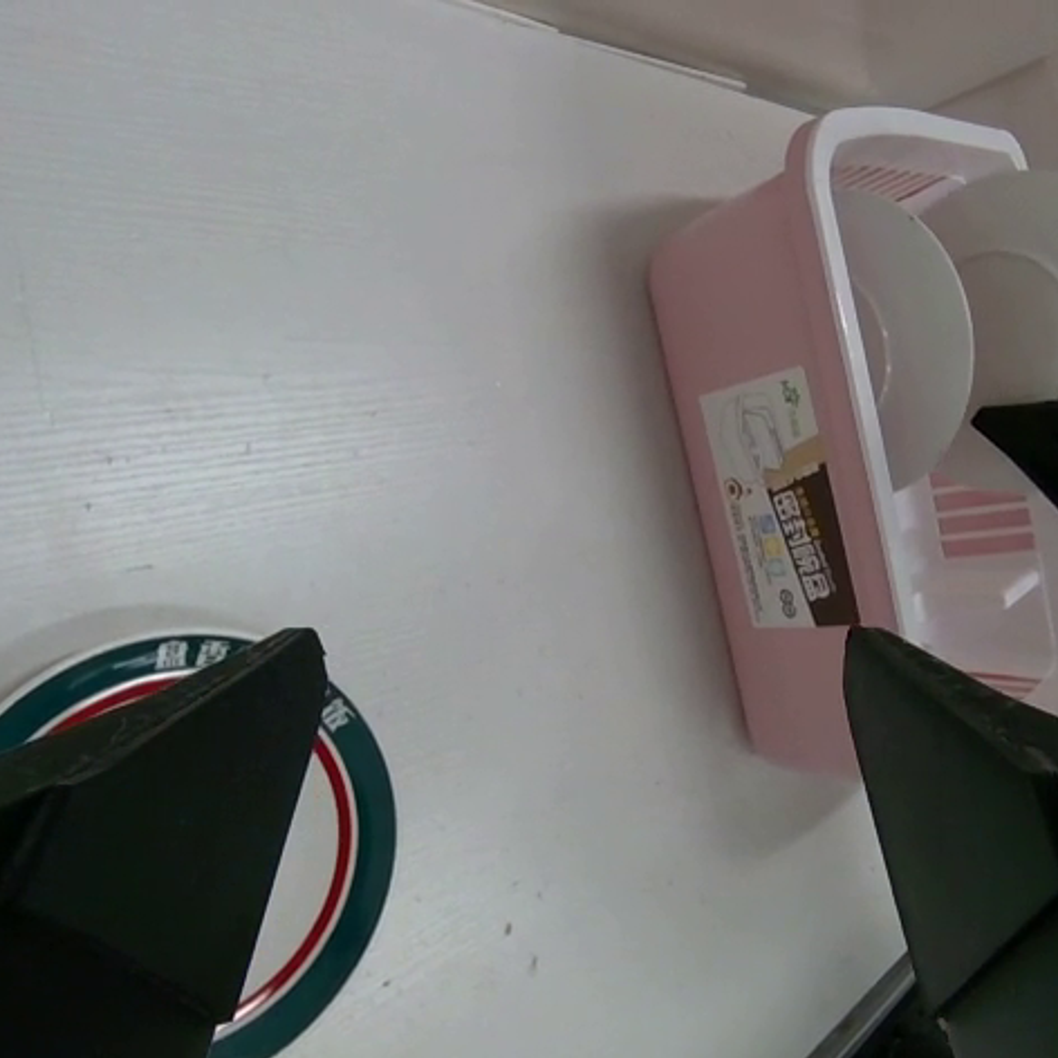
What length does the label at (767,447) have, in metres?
0.147 metres
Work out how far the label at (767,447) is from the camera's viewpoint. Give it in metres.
0.513 metres
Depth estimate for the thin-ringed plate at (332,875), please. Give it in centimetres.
37.9 centimetres
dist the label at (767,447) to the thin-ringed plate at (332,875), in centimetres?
32.2 centimetres
